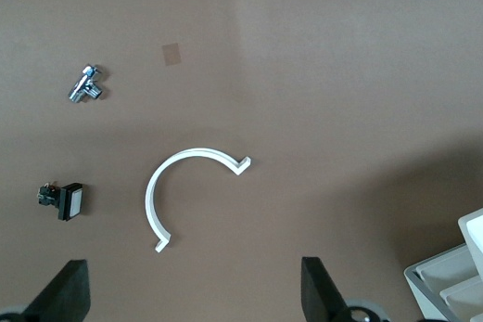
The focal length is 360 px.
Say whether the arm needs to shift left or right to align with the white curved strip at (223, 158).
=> The white curved strip at (223, 158)? right.
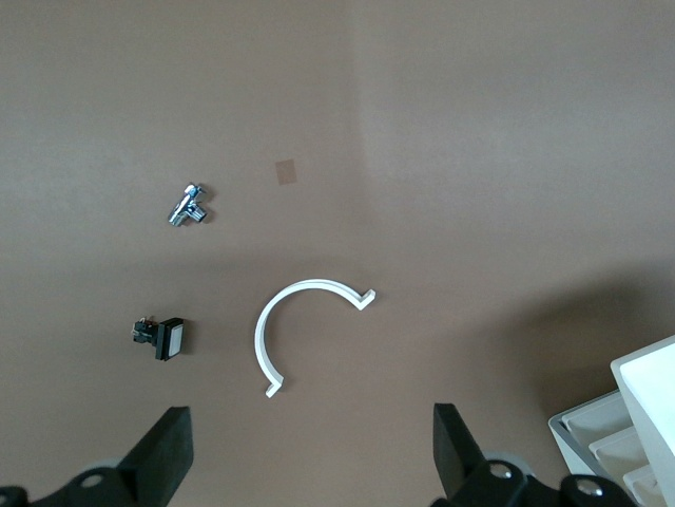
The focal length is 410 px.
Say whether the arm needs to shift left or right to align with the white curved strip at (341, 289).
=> The white curved strip at (341, 289)? right.
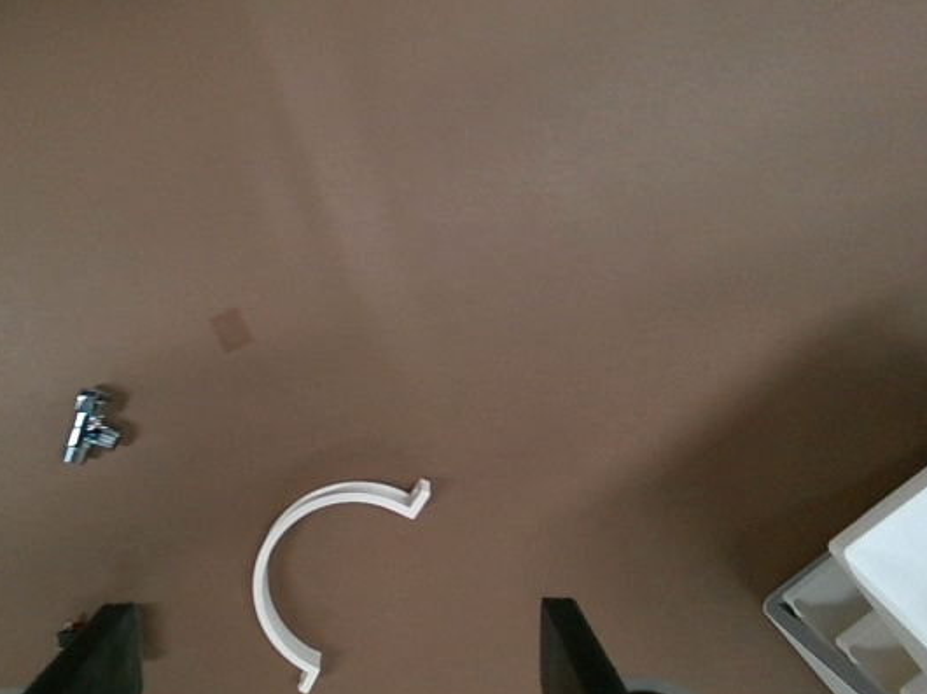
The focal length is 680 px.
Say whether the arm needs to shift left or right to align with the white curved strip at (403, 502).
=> The white curved strip at (403, 502)? right.
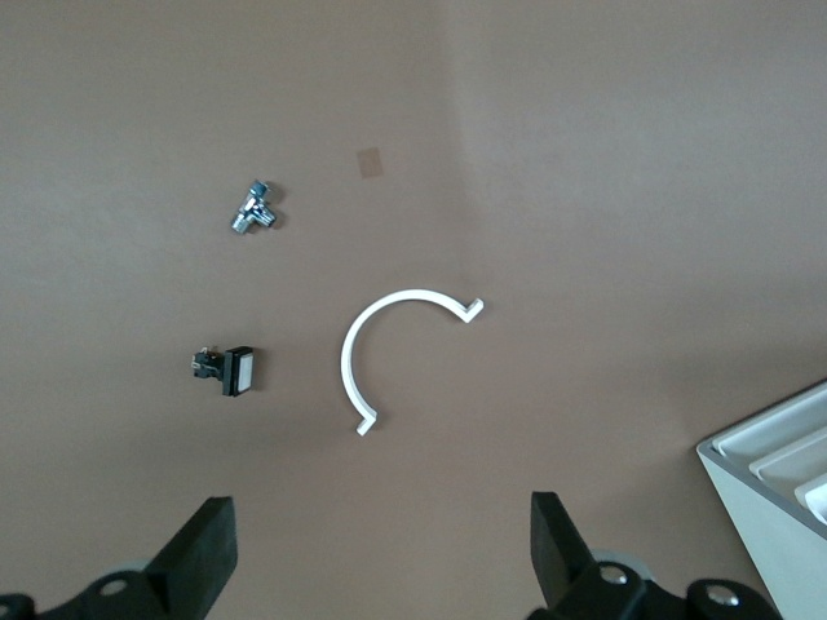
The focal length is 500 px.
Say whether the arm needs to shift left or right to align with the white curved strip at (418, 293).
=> The white curved strip at (418, 293)? right.
